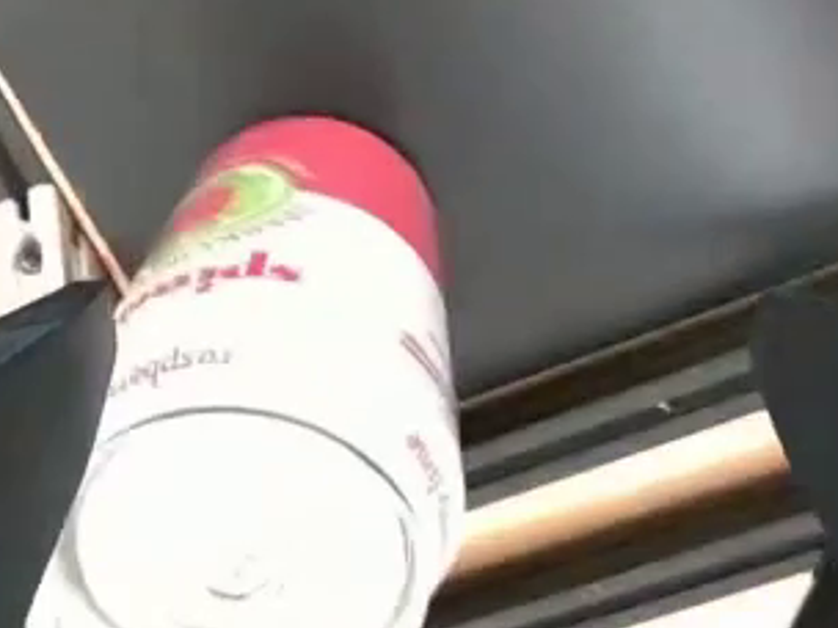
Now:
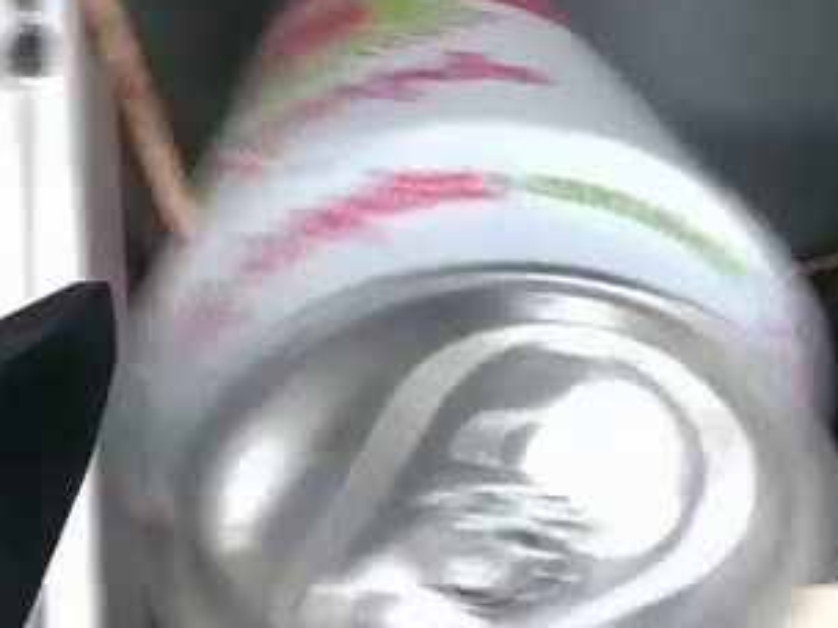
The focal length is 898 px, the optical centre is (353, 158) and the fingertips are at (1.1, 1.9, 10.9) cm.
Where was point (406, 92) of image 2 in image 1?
[209, 286]
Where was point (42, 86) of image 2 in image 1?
[36, 280]
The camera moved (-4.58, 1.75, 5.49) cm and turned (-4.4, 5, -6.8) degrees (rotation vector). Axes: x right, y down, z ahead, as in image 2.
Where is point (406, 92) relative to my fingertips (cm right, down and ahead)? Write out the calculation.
In image 1: (209, 286)
Lens distortion: small
With the camera's turn undone = (209, 286) rotated by (4.4, -5, 6.8) degrees = (118, 195)
Disparity in x = 118 − 406 = -288 px
Pixels from centre = 118 − 353 = -235 px
Depth = (focal length × move right − pixels from centre × move ahead) / disparity = (898 × (-4.58) − (-235) × 5.49) / (-288) = (-4112.84 − (-1290.15)) / (-288) = -2822.69 / (-288) = 9.8 cm
Right of the camera = (x − centre x) × depth / focal length = (406 − 353) × 9.8 / 898 = 0.6 cm
Down from the camera = (y − centre y) × depth / focal length = (92 − 158) × 9.8 / 898 = -0.7 cm
From the fingertips = (right, down, depth) − fingertips = (0.6, -0.7, 9.8) − (1.1, 1.9, 10.9) = (-0.5, -2.6, -1.1) cm
Between the fingers? no
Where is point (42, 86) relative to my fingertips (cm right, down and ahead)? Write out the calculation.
In image 1: (36, 280)
Lens distortion: small
With the camera's turn undone = (36, 280) rotated by (4.4, -5, 6.8) degrees = (-61, 169)
Disparity in x = -61 − 42 = -103 px
Pixels from centre = -61 − 353 = -414 px
Depth = (focal length × move right − pixels from centre × move ahead) / disparity = (898 × (-4.58) − (-414) × 5.49) / (-103) = (-4112.84 − (-2272.86)) / (-103) = -1839.98 / (-103) = 17.9 cm
Right of the camera = (x − centre x) × depth / focal length = (42 − 353) × 17.9 / 898 = -6.2 cm
Down from the camera = (y − centre y) × depth / focal length = (86 − 158) × 17.9 / 898 = -1.4 cm
From the fingertips = (right, down, depth) − fingertips = (-6.2, -1.4, 17.9) − (1.1, 1.9, 10.9) = (-7.3, -3.3, 7.0) cm
Between the fingers? no
